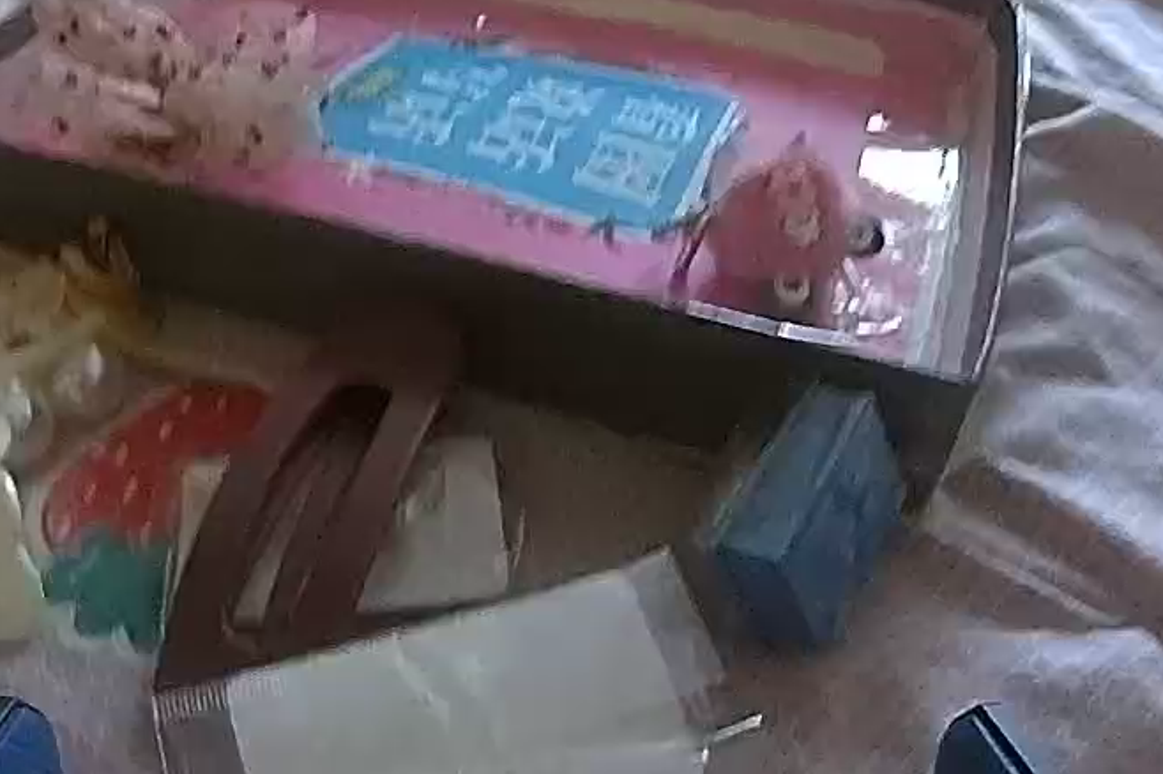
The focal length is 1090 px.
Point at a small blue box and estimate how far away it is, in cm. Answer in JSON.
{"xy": [808, 511], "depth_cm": 18.0}
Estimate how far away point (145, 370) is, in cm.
24.5
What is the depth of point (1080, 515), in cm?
20.4
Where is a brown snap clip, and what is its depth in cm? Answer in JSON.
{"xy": [313, 511], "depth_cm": 19.1}
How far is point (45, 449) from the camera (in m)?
0.228
